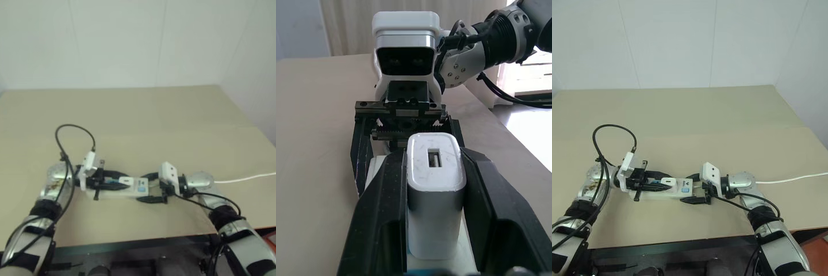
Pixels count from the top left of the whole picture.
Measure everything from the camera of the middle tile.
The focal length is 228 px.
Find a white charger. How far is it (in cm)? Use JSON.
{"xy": [435, 202], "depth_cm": 8.0}
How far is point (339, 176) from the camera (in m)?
0.21
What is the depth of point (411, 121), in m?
0.19
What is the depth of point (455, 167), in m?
0.09
